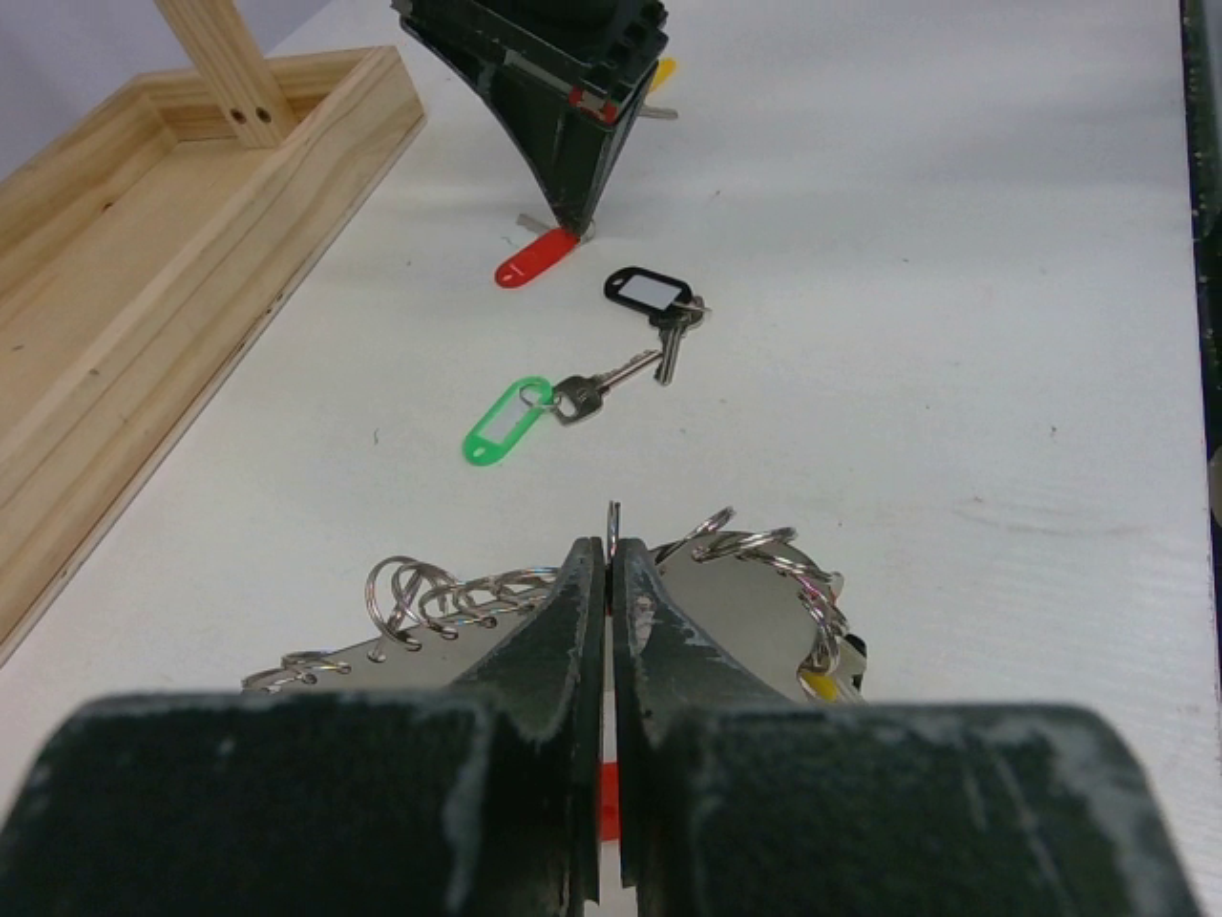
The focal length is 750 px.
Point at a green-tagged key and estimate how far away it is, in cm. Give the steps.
Pixel: (524, 402)
Edge pixels: (469, 461), (545, 381)
Size in pixels = √((545 − 469)² + (461 − 381)²) = 110 px
Actual size ≈ 4.8 cm
Distance from the camera = focal length × actual size ÷ size in pixels = 750 × 4.8 ÷ 110 = 32.7 cm
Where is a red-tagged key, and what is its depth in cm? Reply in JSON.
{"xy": [554, 243], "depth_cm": 38.4}
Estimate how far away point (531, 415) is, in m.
0.312
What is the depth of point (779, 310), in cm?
32.0
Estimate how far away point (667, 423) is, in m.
0.295
